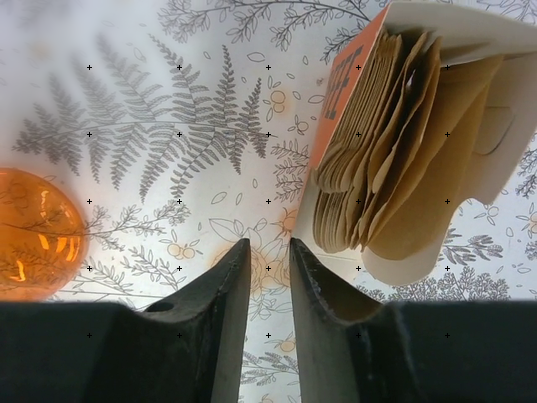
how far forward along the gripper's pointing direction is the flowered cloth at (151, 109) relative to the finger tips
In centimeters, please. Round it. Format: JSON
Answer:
{"value_cm": 10}
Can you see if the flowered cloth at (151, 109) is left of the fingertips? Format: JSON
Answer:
{"value": true}
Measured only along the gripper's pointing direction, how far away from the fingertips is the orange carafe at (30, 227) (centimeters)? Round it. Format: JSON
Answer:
{"value_cm": 5}
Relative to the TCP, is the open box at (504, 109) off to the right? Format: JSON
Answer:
{"value": true}
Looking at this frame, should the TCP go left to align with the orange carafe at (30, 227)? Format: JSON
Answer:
{"value": true}
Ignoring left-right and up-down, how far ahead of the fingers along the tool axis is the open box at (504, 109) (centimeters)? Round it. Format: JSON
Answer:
{"value_cm": 1}
